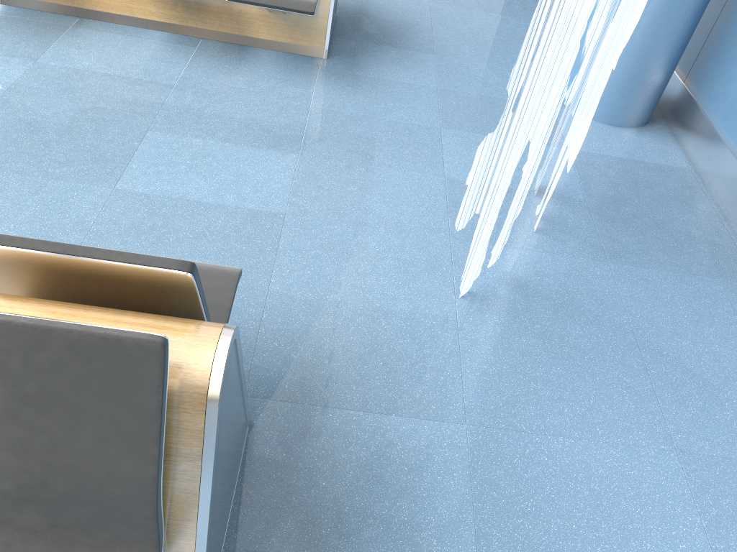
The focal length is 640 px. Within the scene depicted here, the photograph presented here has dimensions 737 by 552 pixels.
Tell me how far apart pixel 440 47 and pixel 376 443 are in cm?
321

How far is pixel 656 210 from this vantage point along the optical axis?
3.29 metres

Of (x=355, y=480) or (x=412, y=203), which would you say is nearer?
(x=355, y=480)

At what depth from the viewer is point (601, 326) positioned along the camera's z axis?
258 centimetres

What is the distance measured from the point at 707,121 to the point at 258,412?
3092mm

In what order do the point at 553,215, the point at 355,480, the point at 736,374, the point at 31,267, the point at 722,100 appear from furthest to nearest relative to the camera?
the point at 722,100
the point at 553,215
the point at 736,374
the point at 355,480
the point at 31,267

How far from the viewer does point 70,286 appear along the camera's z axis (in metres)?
1.30

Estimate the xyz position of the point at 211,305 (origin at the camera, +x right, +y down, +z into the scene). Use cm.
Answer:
(-44, 8, 180)

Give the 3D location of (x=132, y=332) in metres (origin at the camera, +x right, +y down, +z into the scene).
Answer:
(-0.39, 0.09, 1.07)

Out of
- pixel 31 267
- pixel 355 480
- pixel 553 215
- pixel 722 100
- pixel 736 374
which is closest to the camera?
pixel 31 267

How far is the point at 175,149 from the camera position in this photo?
3024mm

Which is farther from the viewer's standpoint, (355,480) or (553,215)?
(553,215)

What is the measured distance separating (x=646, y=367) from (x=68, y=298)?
205 cm

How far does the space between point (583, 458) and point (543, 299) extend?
0.75 m

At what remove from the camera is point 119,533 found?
1.23m

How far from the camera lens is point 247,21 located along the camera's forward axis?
12.8ft

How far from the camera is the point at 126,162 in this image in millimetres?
2889

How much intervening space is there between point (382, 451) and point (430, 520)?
26 cm

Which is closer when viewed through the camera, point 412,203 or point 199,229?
point 199,229

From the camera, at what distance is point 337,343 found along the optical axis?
7.53ft

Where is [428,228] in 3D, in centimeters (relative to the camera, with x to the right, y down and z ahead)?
(27, -21, 288)

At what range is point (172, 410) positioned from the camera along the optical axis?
1177 mm

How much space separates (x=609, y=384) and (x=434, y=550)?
98 centimetres
